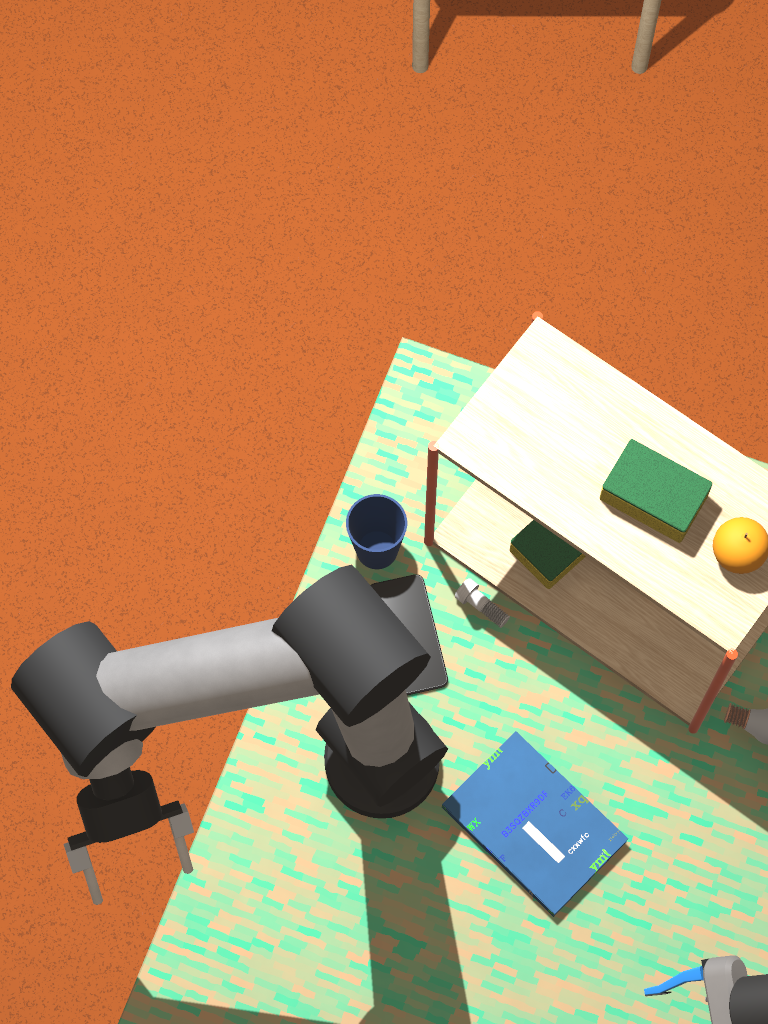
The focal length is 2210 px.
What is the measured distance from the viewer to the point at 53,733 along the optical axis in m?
2.18

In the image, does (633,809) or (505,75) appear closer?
(633,809)

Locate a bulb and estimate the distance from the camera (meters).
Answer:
(749, 721), 2.658 meters

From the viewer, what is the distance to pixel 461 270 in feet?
12.12

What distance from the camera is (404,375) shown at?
2.85m

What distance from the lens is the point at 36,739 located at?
342.4 cm

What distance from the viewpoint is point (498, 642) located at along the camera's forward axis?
272.8 cm

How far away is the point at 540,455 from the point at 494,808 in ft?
1.49

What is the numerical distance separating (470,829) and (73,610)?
1.07 m

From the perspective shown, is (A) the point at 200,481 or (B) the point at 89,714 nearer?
(B) the point at 89,714

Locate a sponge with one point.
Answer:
[655,490]

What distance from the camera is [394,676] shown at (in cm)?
208.1

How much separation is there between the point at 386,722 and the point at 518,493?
31.4 centimetres

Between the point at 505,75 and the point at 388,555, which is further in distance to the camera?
the point at 505,75

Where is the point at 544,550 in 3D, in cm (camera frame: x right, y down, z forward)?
(19.8, 4.7, 271.7)

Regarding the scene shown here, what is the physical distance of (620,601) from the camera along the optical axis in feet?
8.97

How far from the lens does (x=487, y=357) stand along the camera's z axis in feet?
11.95

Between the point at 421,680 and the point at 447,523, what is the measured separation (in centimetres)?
20.6

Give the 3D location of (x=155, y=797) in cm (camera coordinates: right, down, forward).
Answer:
(-23.6, 29.4, 227.5)
